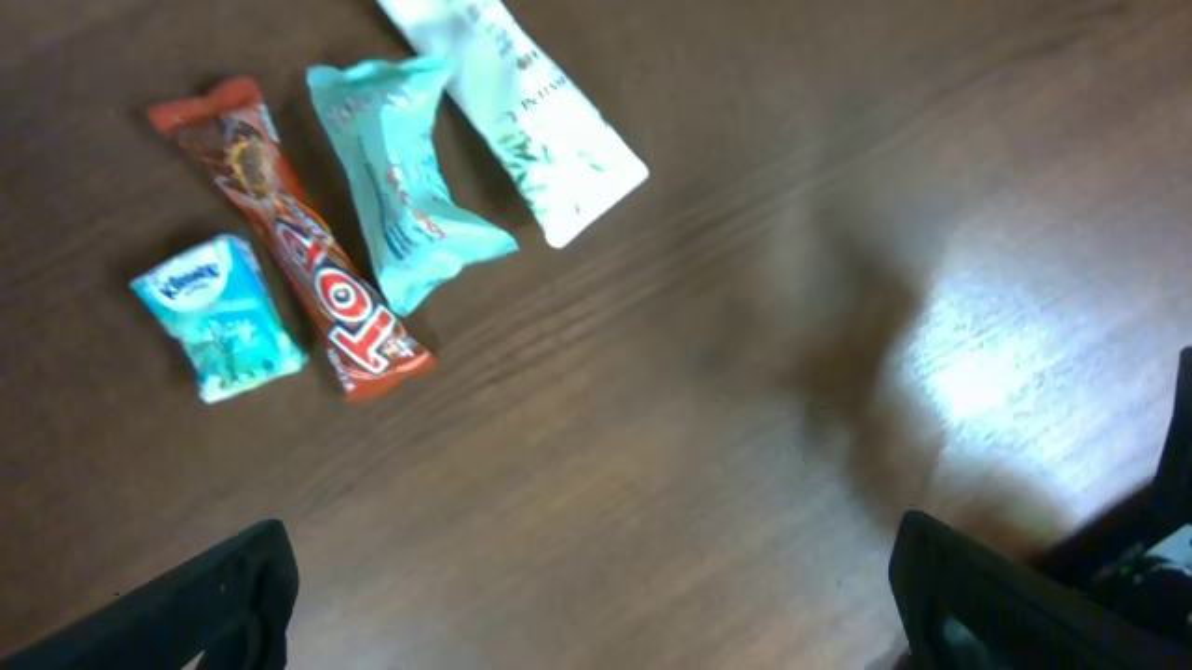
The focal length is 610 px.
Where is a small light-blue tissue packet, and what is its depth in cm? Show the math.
Position in the image: (220, 321)
Endpoints: (183, 252), (251, 388)
Span in pixels = √((251 - 183)² + (388 - 252)²) = 152 px
Physical span ≈ 7.5 cm
Distance from the camera = focal length · physical span / span in pixels = 610 · 7.5 / 152 = 30.1 cm
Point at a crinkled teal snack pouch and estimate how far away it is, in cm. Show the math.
Position in the image: (403, 177)
Endpoints: (370, 61), (452, 278)
Span in pixels = √((452 - 370)² + (278 - 61)²) = 232 px
Physical span ≈ 11.2 cm
Distance from the camera = focal length · physical span / span in pixels = 610 · 11.2 / 232 = 29.4 cm
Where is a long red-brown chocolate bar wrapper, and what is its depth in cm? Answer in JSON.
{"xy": [297, 242], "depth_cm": 30.4}
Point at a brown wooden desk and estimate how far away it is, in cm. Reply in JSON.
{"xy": [747, 464], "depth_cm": 38.4}
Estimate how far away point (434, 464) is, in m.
0.35
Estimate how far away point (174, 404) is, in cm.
33.0
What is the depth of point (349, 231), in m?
0.33
